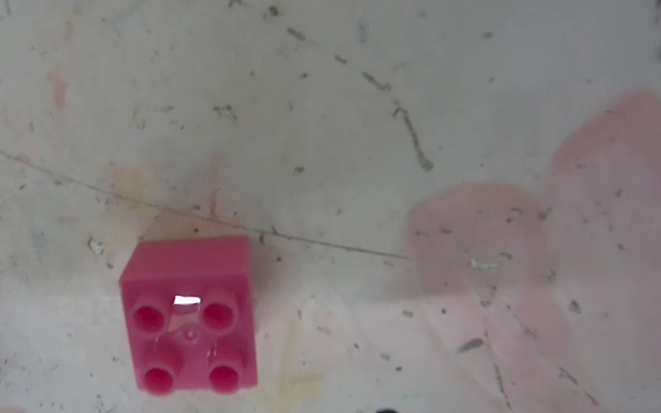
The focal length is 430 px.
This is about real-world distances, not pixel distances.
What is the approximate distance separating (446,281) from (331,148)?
0.049m

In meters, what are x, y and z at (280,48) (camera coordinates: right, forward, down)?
(-0.012, 0.101, -0.035)

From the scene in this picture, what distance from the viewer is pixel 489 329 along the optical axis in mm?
139

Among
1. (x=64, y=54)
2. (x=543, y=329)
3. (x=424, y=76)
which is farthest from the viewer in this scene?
(x=543, y=329)

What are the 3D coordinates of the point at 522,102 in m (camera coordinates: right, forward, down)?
(0.044, 0.118, -0.024)

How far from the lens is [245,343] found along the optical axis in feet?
0.339

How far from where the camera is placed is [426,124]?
0.377ft

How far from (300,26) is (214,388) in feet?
0.275

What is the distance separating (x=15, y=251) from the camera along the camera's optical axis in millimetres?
103

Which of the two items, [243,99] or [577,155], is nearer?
[243,99]

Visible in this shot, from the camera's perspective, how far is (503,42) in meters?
0.112

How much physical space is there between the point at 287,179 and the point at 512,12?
0.202 ft

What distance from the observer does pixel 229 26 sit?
97 mm

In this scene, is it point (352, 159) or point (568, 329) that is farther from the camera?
point (568, 329)

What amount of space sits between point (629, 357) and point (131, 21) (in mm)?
163

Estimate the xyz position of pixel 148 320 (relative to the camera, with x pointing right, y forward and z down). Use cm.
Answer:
(-4.3, 9.4, 2.5)

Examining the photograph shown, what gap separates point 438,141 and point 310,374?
0.073 m

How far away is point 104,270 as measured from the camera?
110 millimetres

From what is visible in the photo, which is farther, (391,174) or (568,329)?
(568,329)

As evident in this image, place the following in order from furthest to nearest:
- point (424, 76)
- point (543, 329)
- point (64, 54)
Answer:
point (543, 329) > point (424, 76) > point (64, 54)

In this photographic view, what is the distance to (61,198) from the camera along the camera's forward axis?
0.101 m

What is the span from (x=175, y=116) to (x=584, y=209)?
0.353 ft

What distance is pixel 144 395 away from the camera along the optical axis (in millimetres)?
126
